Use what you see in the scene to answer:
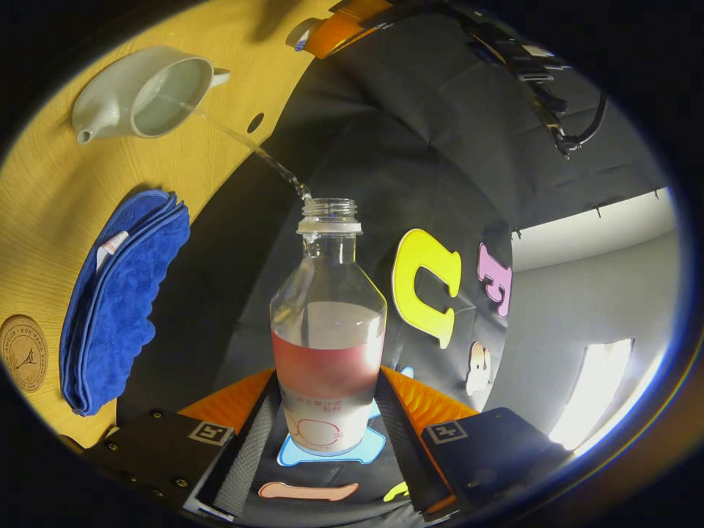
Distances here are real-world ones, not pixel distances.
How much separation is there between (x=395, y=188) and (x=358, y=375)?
0.593 meters

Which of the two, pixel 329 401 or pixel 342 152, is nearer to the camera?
pixel 329 401

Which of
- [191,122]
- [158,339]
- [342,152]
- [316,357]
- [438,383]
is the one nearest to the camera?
[316,357]

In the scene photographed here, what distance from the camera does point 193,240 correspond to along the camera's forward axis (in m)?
0.378

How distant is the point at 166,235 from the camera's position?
0.203m

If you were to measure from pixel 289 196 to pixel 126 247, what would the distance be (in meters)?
0.392

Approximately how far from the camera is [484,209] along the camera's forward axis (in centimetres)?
97.0

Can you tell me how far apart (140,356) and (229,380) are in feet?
0.607

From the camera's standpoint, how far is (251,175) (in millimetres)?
468

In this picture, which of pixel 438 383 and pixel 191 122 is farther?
pixel 438 383

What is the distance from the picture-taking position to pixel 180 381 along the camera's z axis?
0.289m

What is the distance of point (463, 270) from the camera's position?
79.6 cm

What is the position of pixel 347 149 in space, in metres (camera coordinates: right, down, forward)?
(-0.003, -0.309, 0.502)

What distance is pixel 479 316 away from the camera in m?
0.836

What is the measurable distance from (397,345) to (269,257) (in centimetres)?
38.4

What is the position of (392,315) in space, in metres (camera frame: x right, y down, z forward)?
(0.101, 0.141, 0.554)

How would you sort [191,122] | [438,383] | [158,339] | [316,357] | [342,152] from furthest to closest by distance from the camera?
[438,383] → [342,152] → [158,339] → [191,122] → [316,357]

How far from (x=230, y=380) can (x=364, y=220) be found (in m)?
0.474

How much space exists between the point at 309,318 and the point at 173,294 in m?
0.385

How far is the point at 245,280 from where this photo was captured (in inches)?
16.06

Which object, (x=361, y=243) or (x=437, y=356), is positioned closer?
(x=361, y=243)

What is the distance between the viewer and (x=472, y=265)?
849 millimetres

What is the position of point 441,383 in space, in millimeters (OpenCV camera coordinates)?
(298, 426, 625)
